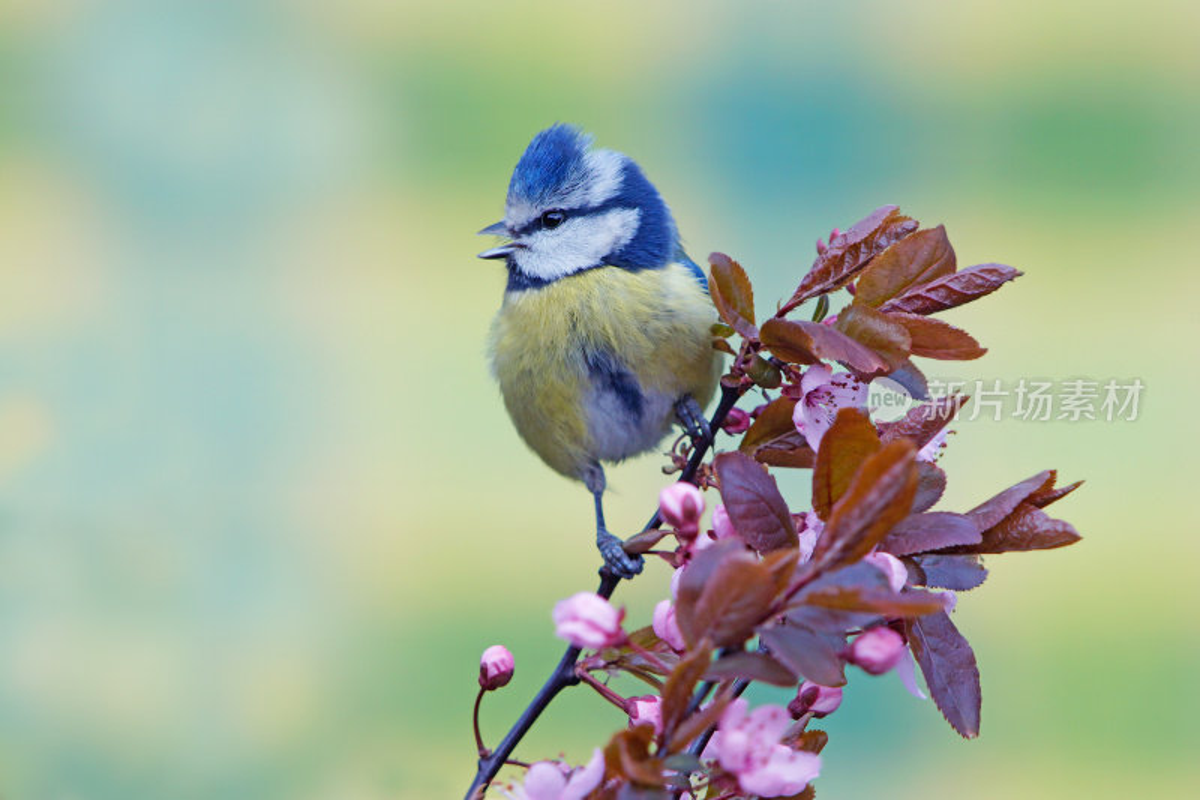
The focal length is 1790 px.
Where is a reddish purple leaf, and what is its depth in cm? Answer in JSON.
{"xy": [953, 288], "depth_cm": 37.2}
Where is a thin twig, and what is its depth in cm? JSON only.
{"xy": [573, 652], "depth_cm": 36.6}
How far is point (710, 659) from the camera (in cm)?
32.7
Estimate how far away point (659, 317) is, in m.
0.54
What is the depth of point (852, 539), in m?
0.32
